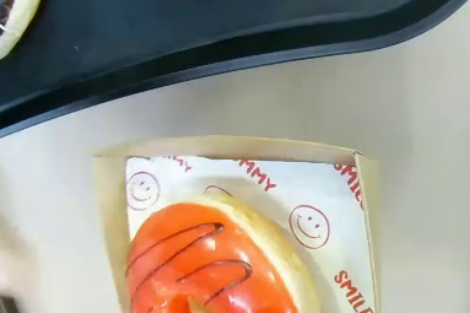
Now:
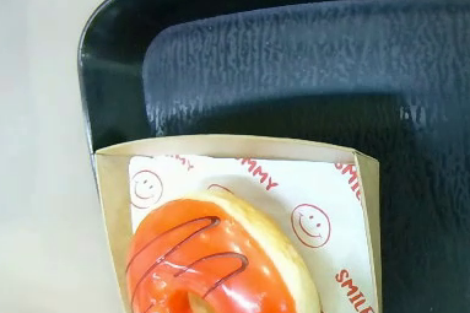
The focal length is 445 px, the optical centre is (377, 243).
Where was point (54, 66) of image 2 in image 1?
out of view
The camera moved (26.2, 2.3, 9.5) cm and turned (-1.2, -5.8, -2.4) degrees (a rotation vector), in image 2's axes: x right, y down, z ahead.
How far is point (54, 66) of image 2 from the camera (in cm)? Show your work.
Match in image 1: out of view, so can't triangulate
Depth by eye ≈ 17.7 cm
